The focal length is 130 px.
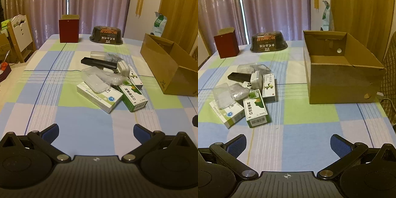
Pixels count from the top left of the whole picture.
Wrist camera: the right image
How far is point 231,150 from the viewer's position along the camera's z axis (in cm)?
8.8

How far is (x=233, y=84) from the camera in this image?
1.462ft

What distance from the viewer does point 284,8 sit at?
1.29 metres

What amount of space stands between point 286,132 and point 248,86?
204 mm

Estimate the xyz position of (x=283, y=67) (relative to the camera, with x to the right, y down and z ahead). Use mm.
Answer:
(-54, -132, 538)

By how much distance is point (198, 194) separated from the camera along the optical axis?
30 mm

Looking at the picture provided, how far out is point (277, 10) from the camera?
1.31m

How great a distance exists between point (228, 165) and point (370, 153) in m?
0.09

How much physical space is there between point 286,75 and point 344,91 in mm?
232

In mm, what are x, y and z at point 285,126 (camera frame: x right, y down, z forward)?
(-28, 69, 321)

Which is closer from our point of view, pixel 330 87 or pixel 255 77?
pixel 330 87

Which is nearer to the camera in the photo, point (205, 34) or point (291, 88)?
point (291, 88)

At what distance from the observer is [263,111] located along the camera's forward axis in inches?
12.64

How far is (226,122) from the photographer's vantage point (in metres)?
0.30

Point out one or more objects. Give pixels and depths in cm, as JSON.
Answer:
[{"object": "open cardboard box", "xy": [341, 80], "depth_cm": 32.1}, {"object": "upturned black container", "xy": [269, 42], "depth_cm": 63.6}, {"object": "white charger block", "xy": [256, 80], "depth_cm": 37.5}, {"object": "dark red box", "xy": [226, 45], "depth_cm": 59.5}, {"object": "crumpled plastic bag", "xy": [238, 91], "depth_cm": 34.4}]

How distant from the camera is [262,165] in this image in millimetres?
247

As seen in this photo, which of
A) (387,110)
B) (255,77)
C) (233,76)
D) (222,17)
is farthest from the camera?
(222,17)

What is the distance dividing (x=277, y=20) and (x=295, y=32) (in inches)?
10.69
